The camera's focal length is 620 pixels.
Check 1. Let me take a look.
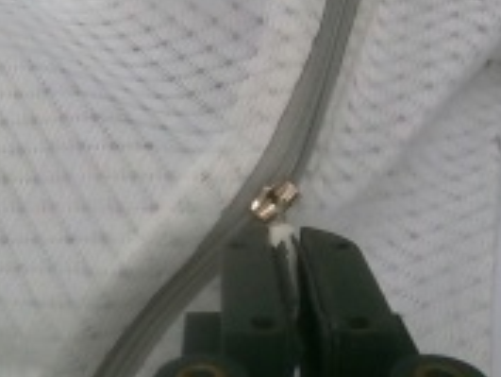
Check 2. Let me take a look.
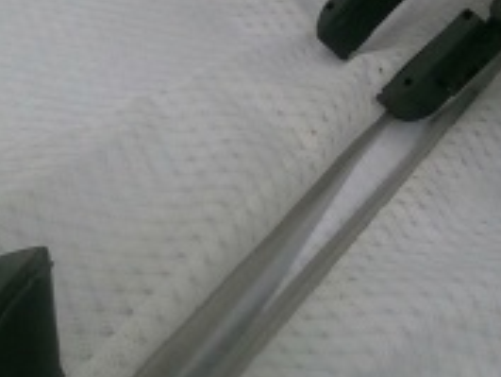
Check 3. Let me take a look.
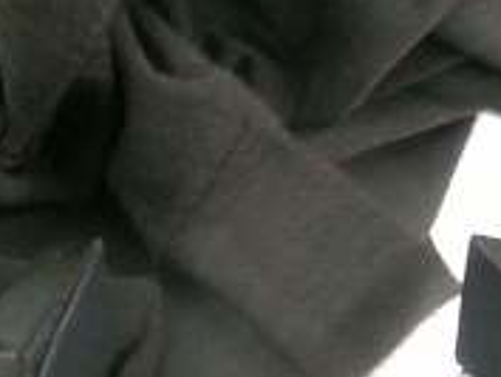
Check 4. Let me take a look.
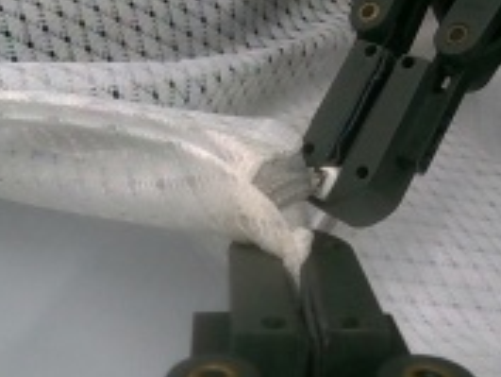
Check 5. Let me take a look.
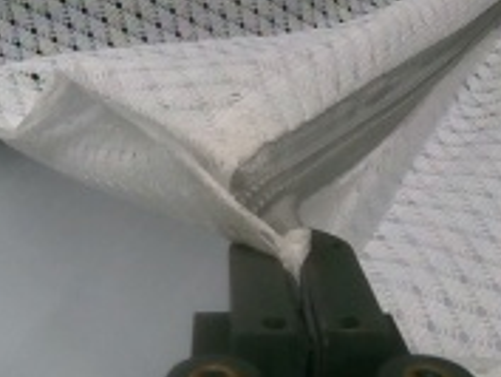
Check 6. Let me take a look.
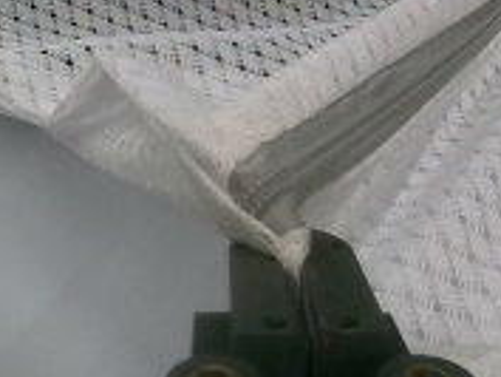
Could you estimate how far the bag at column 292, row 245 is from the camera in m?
0.12 metres.
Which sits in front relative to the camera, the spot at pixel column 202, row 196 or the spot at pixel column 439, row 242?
The spot at pixel column 202, row 196.
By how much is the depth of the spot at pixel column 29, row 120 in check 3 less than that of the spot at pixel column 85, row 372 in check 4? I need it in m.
0.05 metres.
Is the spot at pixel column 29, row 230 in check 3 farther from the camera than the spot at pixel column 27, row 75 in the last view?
No.
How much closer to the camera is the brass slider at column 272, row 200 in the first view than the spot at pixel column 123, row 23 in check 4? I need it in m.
0.07 metres.
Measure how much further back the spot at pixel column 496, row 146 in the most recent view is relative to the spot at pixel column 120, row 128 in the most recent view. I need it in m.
0.03 metres.
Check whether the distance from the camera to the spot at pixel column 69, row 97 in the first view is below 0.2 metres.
Yes.
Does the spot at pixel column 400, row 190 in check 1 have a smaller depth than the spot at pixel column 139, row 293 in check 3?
No.
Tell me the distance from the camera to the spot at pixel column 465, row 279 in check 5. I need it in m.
0.16 metres.
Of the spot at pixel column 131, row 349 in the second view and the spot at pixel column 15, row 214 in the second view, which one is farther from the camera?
The spot at pixel column 15, row 214 in the second view.
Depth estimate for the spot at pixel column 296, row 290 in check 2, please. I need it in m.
0.17 metres.
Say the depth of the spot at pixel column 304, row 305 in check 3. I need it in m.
0.11 metres.
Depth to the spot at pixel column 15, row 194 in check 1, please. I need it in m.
0.13 metres.
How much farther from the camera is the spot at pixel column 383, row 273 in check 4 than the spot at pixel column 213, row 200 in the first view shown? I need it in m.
0.08 metres.
